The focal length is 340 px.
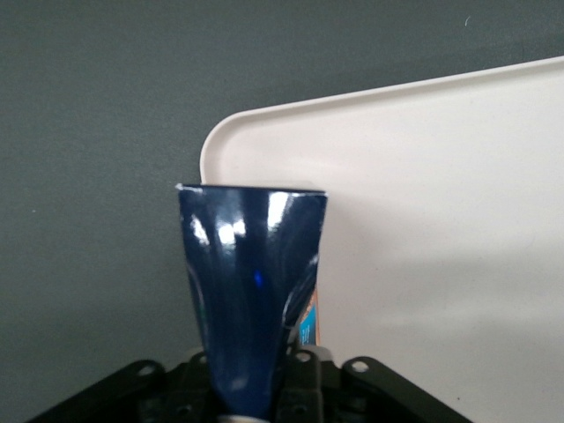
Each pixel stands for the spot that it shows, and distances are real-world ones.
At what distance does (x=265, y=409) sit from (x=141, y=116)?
17.9cm

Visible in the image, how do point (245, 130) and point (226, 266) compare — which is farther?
point (245, 130)

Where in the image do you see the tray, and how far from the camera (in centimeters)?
[440, 221], 19.0 centimeters

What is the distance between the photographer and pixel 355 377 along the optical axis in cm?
10.3

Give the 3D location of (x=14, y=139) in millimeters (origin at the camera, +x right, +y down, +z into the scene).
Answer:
(-171, -49, 216)

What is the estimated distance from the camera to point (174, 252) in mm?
206

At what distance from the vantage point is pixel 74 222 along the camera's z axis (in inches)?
8.34

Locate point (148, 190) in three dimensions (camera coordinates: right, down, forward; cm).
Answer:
(-8.3, -1.5, 20.7)

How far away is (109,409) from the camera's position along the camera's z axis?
9.4 cm

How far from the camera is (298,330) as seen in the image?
11.9 cm

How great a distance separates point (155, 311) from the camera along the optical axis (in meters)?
0.209

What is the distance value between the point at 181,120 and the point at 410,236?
0.150 meters

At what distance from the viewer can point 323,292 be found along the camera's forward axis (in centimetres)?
19.5

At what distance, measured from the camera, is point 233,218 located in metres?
0.103

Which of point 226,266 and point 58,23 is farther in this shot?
point 58,23

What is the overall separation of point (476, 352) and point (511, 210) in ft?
0.266

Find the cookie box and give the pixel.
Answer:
[307,327]

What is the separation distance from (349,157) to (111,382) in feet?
0.498
